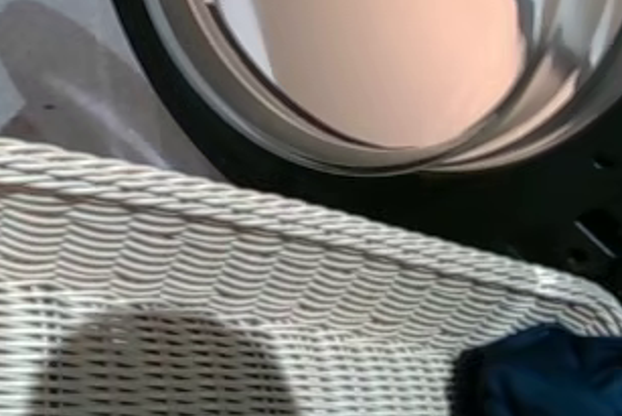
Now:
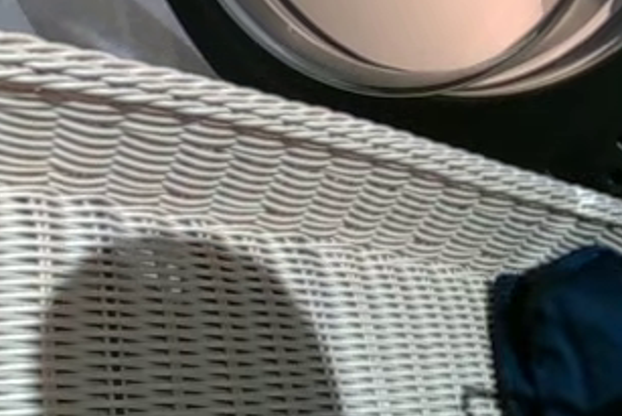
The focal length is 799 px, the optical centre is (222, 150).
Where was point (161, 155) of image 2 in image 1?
[109, 242]
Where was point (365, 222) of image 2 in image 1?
[321, 303]
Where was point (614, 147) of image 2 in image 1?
[574, 226]
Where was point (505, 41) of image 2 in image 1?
[468, 121]
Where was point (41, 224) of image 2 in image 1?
out of view
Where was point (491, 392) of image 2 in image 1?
out of view
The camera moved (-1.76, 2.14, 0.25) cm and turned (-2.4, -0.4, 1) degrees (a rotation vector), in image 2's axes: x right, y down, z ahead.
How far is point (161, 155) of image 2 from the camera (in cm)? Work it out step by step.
Same point in image 1: (109, 242)
Lens distortion: small
With the camera's turn undone = (109, 242) rotated by (2.4, 0.4, -1) degrees = (116, 210)
Shift in y = 210 - 155 = 55 px
Pixels from centre = 210 - 150 = 60 px
Depth = (focal length * move down - pixels from centre * move ahead) / shift = (799 * 2.14 - 60 * 0.25) / 55 = (1709.86 - 15) / 55 = 1694.86 / 55 = 30.8 cm
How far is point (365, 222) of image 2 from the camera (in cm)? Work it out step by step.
Same point in image 1: (321, 303)
Lens distortion: small
With the camera's turn undone = (321, 303) rotated by (2.4, 0.4, -1) degrees = (328, 267)
Shift in y = 267 - 222 = 45 px
Pixels from centre = 267 - 150 = 117 px
Depth = (focal length * move down - pixels from centre * move ahead) / shift = (799 * 2.14 - 117 * 0.25) / 45 = (1709.86 - 29.25) / 45 = 1680.61 / 45 = 37.3 cm
